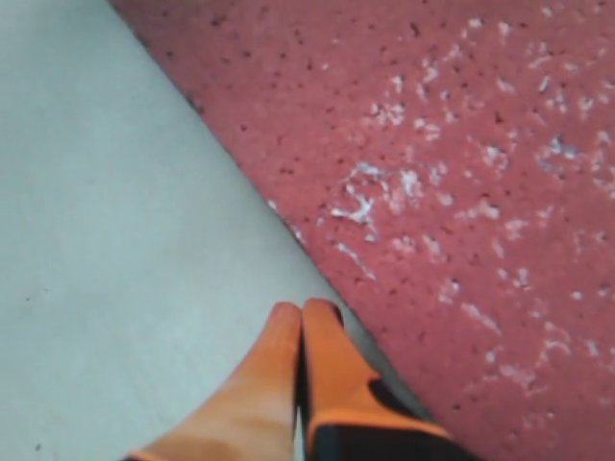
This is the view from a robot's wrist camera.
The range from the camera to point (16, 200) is 15.2 cm.
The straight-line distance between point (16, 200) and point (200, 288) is 6.5 cm.
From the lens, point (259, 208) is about 15.1 cm away.
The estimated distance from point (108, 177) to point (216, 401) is 10.1 cm.
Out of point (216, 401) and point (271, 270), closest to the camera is point (216, 401).
